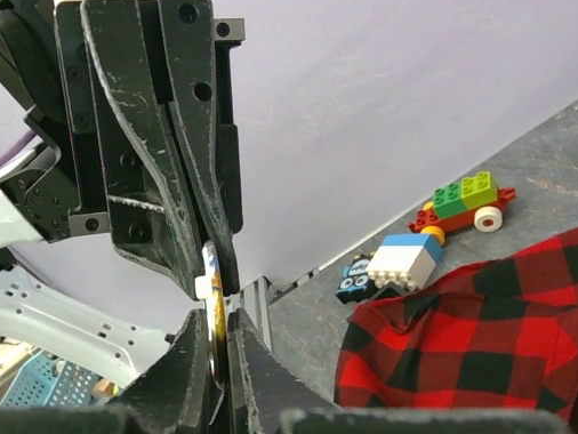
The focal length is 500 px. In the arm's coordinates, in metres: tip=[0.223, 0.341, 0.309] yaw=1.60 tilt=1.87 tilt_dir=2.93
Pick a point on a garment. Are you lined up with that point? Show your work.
Garment: at (562, 329)
Spot straight below the gripper: (220, 317)
Gap right in the picture ~ 0.118 m
Gap up in the picture ~ 0.186 m (measured in the arm's xy plane; from this camera angle, the point appears below the landing spot)
Picture right, in the arm's axes = (cos(yaw), sin(yaw)) = (cos(1.60), sin(1.60)) = (-0.029, 1.000)
Picture up, in the arm's axes = (-sin(yaw), cos(yaw)) = (-1.000, -0.029)
Move = gap right * picture right + gap up * picture up = 0.118 * (-0.029, 1.000) + 0.186 * (-1.000, -0.029) = (-0.189, 0.113) m
Goal = tip + move = (0.223, 0.341) + (-0.189, 0.113) = (0.034, 0.454) m
Length of the move = sqrt((-0.189)**2 + 0.113**2) = 0.220 m
Lined up (within 0.02 m)? 0.220 >= 0.02, so no
